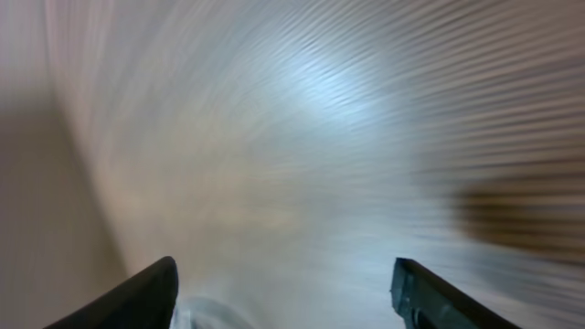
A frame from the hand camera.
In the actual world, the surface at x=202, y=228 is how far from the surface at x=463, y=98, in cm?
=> 25.5
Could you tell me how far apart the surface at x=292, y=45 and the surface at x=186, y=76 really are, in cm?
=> 10.9
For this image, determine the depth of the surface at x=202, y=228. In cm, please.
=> 28.6
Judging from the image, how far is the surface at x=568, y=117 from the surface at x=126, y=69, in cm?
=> 34.0
